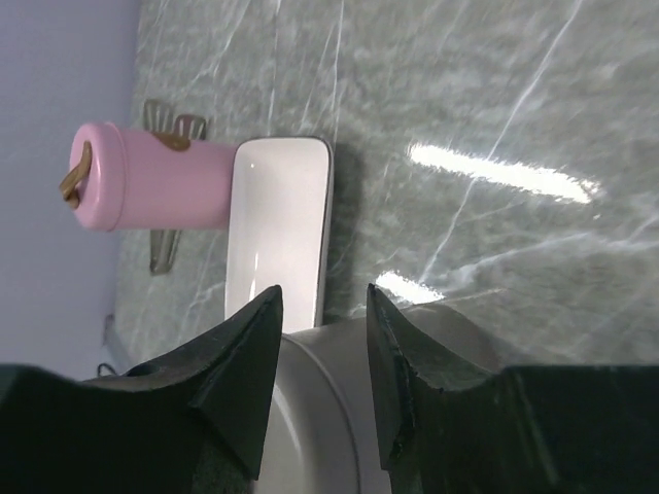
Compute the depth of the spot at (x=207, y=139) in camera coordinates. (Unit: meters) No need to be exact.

0.55 meters

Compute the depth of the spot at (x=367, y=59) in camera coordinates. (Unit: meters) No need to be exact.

0.34 meters

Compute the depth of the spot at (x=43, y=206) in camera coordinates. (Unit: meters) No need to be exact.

0.75 meters

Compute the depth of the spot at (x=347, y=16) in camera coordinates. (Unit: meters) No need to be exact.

0.36 meters

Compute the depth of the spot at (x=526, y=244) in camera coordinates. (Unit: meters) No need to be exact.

0.25 meters

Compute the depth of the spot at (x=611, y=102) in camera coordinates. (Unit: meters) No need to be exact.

0.22 meters

